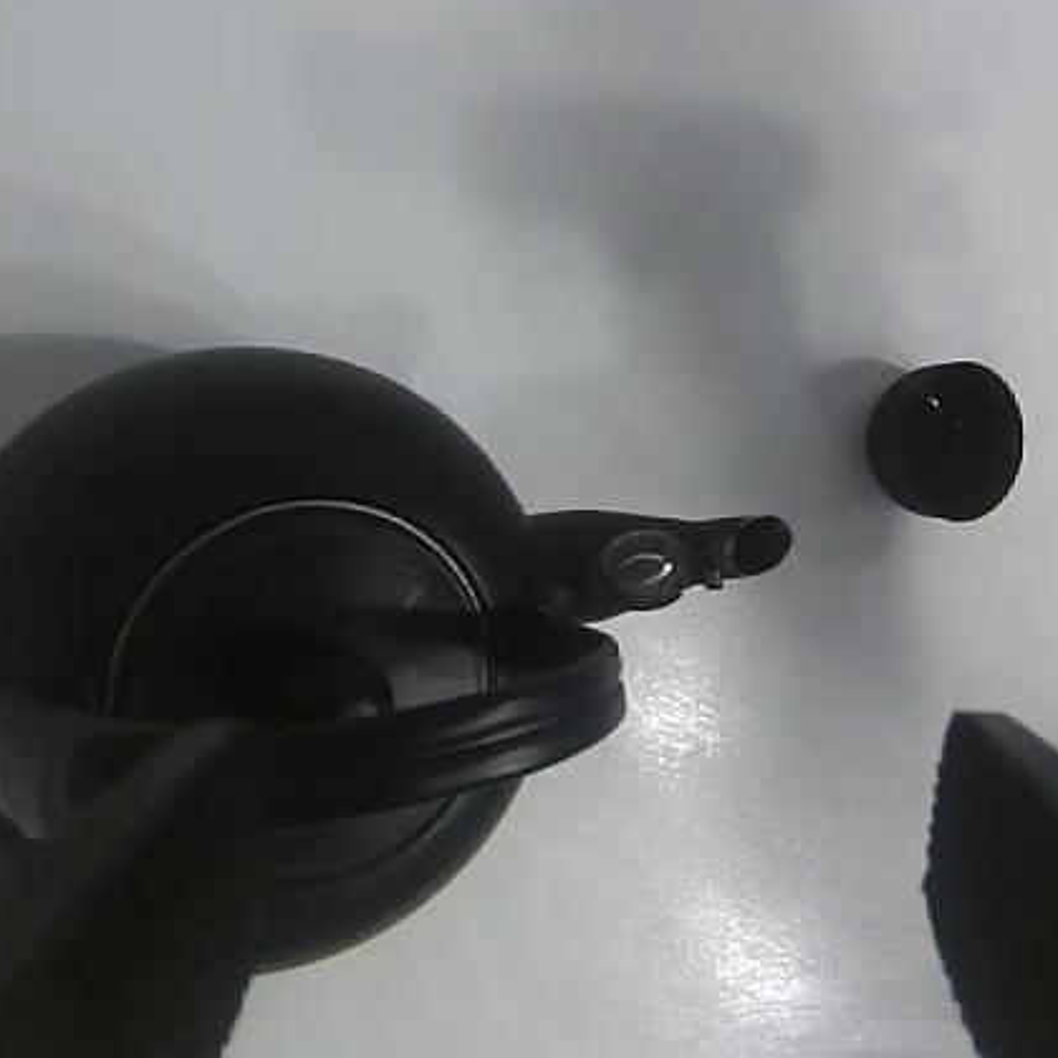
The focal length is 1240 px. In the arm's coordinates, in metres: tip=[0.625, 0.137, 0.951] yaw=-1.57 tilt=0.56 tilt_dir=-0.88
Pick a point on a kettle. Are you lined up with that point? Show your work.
Kettle: at (253, 536)
Going straight down, the gripper lands at: (294, 638)
Error right in the image ≈ -0.006 m
Error up in the image ≈ 0.018 m
Image right, in the arm's axes = (cos(yaw), sin(yaw)) = (cos(-1.57), sin(-1.57)) = (0.001, -1.000)
Image up, in the arm's axes = (-sin(yaw), cos(yaw)) = (1.000, 0.001)
Move = error right × image right + error up × image up = -0.006 × (0.001, -1.000) + 0.018 × (1.000, 0.001) = (0.018, 0.006) m
Target = tip + move = (0.625, 0.137) + (0.018, 0.006) = (0.643, 0.143) m
Distance to move = √(0.018² + 0.006²) = 0.019 m
Lined up (within 0.02 m)? 0.019 < 0.02, so yes
